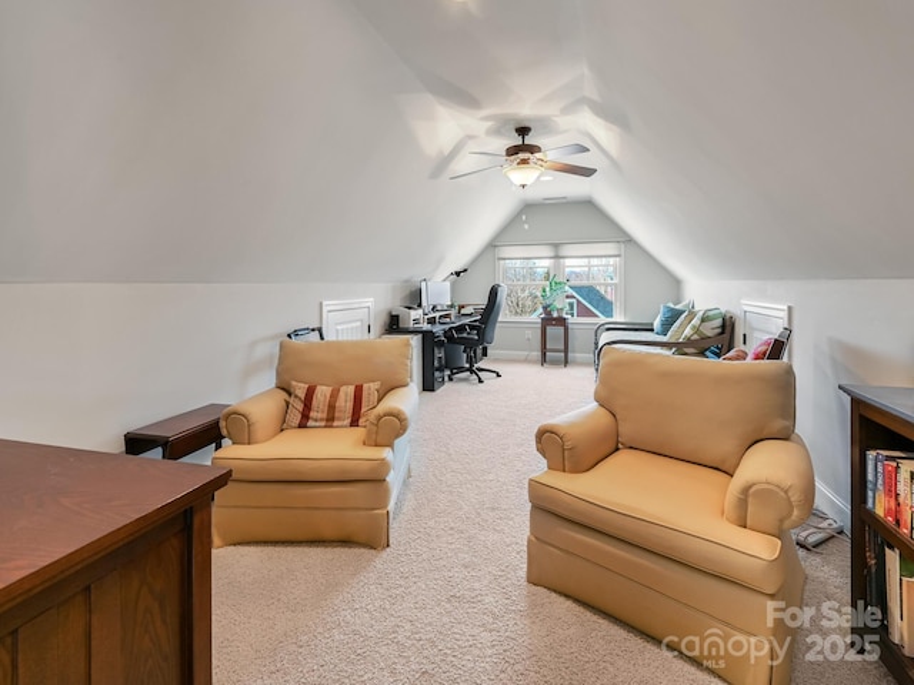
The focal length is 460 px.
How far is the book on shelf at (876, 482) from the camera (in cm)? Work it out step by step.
Opposite edges: (875, 449), (874, 511)
Real span ≈ 19.1 cm
Span in the image = √((875 − 874)² + (511 − 449)²) = 62 px
Distance from the camera = focal length × real span ÷ span in the image = 460 × 19.1 ÷ 62 = 141.7 cm
